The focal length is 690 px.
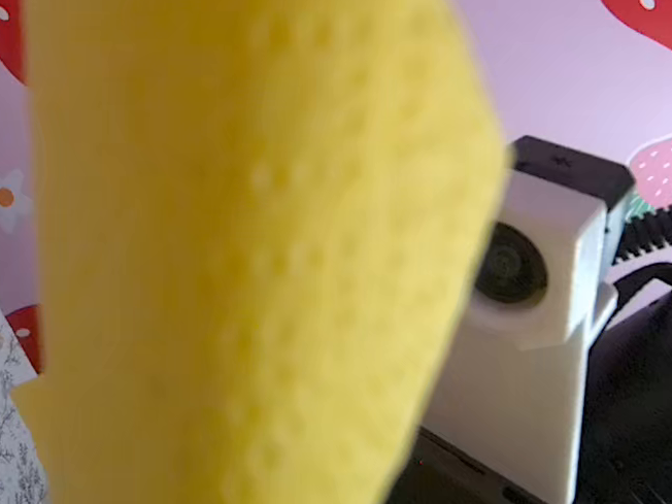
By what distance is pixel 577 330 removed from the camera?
0.572 ft

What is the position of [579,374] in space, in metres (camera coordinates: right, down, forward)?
(0.054, 0.026, 0.180)

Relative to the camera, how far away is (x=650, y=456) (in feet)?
0.794

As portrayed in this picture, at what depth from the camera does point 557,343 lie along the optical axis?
17.5 centimetres

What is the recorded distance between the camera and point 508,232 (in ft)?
0.554

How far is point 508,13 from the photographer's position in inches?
24.83

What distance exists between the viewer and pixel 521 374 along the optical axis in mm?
185

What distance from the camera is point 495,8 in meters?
0.628

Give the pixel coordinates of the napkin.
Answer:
(240, 159)

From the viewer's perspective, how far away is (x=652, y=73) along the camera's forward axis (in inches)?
26.15

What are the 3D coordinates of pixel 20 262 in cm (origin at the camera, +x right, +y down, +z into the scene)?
(-32.2, 1.1, 66.0)
